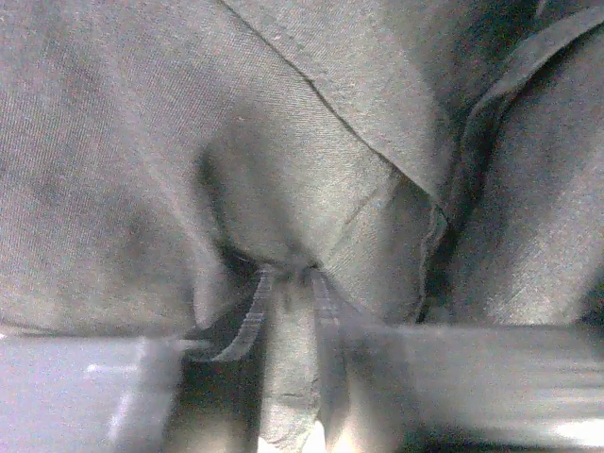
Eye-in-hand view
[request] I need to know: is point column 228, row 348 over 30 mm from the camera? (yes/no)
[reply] yes
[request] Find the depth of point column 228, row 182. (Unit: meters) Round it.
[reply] 0.11 m
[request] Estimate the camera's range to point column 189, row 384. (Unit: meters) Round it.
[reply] 0.04 m
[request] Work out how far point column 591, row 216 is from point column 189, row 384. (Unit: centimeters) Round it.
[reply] 9 cm
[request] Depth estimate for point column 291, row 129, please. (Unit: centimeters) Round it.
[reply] 11 cm
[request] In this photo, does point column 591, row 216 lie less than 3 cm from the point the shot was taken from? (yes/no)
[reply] no
